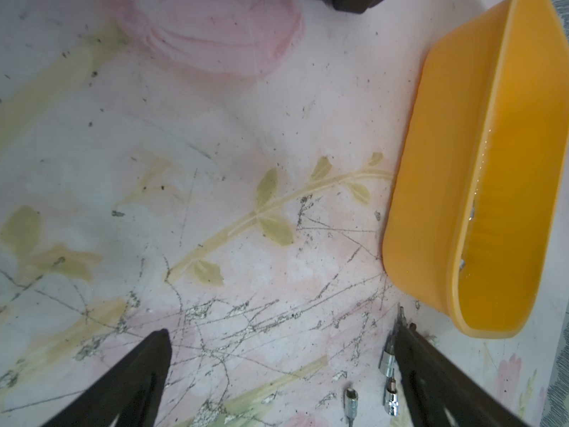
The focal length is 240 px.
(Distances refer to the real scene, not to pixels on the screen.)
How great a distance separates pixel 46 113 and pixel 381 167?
0.686 ft

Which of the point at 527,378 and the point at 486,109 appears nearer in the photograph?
the point at 486,109

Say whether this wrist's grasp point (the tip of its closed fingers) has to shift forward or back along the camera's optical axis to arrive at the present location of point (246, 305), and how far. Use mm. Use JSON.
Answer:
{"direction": "forward", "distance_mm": 57}

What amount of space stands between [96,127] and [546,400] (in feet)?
2.865

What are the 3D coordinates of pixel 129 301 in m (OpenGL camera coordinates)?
(-0.078, -0.042, -0.121)

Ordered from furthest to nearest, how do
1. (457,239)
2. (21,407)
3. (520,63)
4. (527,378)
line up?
(527,378) → (520,63) → (457,239) → (21,407)

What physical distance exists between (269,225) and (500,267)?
0.829 ft

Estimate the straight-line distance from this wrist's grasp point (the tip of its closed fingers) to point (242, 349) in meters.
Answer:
0.073

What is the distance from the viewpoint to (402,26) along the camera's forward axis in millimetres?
198

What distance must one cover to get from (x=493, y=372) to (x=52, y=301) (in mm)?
523

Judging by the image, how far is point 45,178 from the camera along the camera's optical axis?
10.1 cm

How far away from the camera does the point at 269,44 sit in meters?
0.144

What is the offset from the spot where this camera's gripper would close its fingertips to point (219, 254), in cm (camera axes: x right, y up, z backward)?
(-3.8, 2.6, -4.5)

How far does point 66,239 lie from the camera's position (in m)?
0.106

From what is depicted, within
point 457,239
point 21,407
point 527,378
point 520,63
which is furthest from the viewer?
point 527,378

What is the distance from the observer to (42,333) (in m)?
0.106

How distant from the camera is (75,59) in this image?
101 mm

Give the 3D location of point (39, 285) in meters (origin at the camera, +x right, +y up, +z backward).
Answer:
(-0.106, -0.029, -0.104)

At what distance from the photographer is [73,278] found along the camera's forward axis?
0.358 ft

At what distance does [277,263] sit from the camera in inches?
6.36

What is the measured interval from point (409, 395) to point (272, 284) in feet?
0.301

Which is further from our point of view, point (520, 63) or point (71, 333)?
point (520, 63)

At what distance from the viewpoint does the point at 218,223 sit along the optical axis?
139mm

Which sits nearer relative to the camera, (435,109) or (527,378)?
(435,109)

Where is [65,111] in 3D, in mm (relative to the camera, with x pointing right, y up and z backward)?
(-94, 41, -102)

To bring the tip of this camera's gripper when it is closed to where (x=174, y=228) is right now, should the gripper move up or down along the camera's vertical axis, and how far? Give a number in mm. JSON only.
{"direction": "up", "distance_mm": 41}

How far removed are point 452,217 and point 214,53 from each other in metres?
0.170
